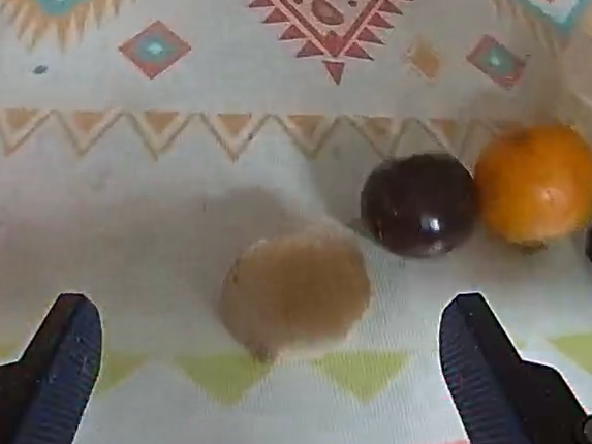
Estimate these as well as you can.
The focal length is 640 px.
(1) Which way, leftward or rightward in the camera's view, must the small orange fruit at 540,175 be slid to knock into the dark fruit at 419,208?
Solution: leftward
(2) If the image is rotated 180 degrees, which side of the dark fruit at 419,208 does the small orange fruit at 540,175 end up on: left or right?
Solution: left
